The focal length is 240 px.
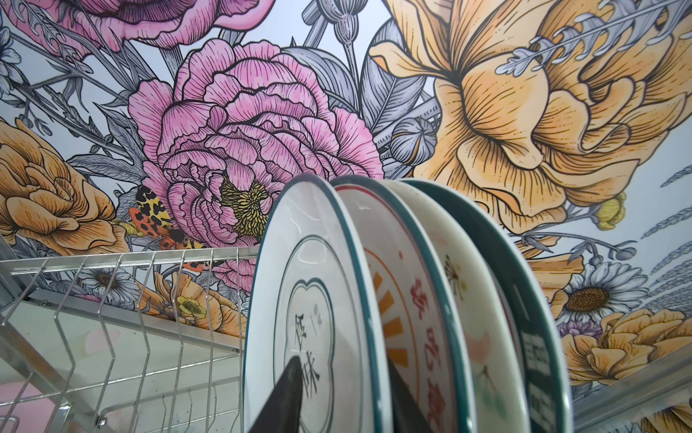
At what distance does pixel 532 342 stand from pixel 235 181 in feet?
1.099

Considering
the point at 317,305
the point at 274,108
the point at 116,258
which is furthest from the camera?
the point at 274,108

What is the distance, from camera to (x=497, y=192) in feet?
0.961

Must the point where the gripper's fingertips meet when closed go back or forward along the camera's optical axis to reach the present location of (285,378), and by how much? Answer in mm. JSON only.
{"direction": "back", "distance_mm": 17}

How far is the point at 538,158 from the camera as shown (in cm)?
26.8

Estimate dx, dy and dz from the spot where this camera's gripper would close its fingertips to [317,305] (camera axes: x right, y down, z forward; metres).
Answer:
(-0.011, -0.013, 0.034)

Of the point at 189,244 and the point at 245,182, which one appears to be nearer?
the point at 245,182

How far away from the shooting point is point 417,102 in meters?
0.254

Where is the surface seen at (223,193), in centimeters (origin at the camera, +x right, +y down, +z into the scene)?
(-16.2, -4.7, 34.0)

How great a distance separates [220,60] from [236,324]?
43.7 centimetres

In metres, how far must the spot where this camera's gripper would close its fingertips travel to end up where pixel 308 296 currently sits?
0.048

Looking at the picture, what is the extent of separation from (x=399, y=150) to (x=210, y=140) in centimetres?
23.2

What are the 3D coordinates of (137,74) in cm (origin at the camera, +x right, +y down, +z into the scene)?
(-22.6, -16.2, 27.1)

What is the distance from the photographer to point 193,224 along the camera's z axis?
37.8 cm

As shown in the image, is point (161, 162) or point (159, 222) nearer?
point (161, 162)

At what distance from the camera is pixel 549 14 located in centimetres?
20.8

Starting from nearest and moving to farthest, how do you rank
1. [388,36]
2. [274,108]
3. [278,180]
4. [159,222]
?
[388,36] → [274,108] → [278,180] → [159,222]

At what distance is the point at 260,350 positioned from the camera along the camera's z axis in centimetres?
18.6

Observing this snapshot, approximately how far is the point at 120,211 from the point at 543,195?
1.948ft

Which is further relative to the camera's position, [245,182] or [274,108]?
[245,182]

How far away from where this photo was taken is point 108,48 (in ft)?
0.855

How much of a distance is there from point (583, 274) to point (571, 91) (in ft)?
0.794

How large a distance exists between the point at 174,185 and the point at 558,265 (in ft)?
1.800

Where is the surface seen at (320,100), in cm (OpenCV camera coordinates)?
(-2.0, -13.1, 26.4)

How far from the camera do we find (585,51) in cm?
21.7

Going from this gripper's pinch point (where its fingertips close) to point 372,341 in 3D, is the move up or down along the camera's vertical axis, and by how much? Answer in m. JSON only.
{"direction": "up", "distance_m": 0.022}

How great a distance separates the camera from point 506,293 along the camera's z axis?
0.095 m
